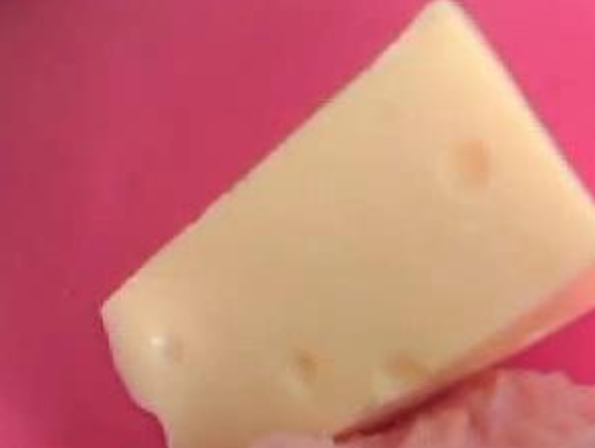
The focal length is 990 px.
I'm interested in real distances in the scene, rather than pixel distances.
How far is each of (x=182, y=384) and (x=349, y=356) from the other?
0.027 m

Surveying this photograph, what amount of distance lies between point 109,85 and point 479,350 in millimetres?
71

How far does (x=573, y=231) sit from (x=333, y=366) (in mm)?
32

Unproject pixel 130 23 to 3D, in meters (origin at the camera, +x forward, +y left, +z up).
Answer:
(0.149, 0.024, 0.029)

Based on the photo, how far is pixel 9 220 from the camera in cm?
14.4

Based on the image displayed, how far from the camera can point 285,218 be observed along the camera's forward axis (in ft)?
0.377

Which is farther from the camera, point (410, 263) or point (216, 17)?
point (216, 17)

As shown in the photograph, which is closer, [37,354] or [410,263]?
[410,263]

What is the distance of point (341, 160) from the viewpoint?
109mm

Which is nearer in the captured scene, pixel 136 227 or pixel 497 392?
pixel 497 392

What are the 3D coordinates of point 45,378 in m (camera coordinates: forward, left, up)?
(0.139, 0.034, -0.021)

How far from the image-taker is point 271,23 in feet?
0.483

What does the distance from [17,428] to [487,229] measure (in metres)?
0.073

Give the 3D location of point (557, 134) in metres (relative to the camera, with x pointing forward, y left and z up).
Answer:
(0.141, -0.038, 0.013)

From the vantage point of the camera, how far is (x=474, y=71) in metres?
0.100

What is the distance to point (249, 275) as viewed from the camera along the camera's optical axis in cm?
11.9

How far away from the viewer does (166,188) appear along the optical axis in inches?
5.64

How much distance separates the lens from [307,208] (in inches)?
4.43

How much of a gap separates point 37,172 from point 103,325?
0.024 metres

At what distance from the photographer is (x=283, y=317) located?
116 mm
